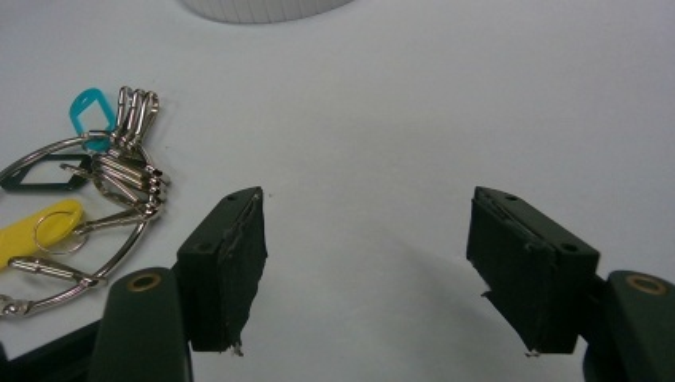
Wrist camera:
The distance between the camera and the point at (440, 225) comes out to 5 in.
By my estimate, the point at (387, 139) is 6 in from the camera.
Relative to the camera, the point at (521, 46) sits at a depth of 7 in.
